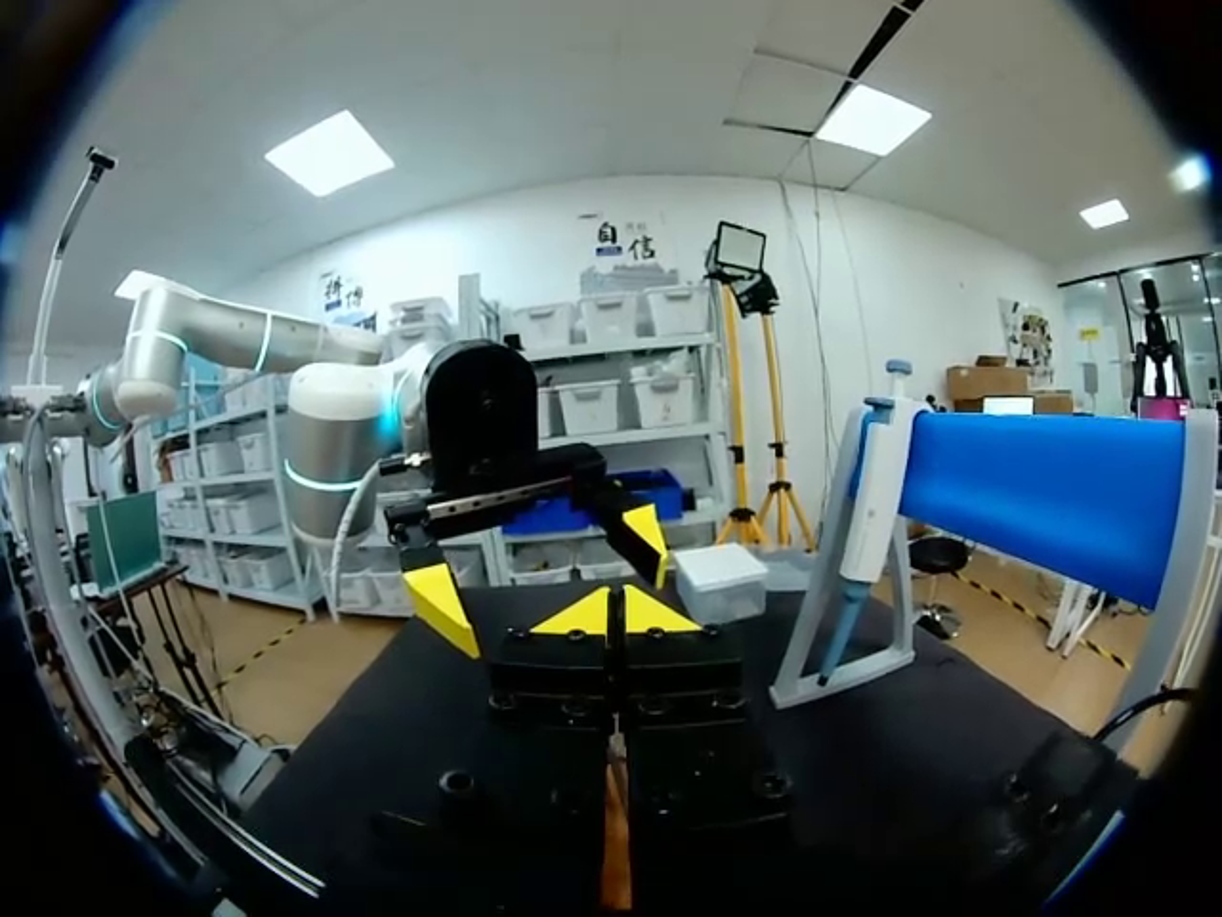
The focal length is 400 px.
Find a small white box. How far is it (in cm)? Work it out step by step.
Pixel: (587, 402)
Opposite edges: (562, 410), (617, 405)
Span in pixels = √((617 - 562)² + (410 - 405)²) = 55 px
Real span ≈ 25.3 cm
Distance from the camera = focal length × real span / span in pixels = 400 × 25.3 / 55 = 184.0 cm
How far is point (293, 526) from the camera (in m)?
0.299
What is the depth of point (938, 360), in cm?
239.0
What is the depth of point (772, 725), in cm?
27.9
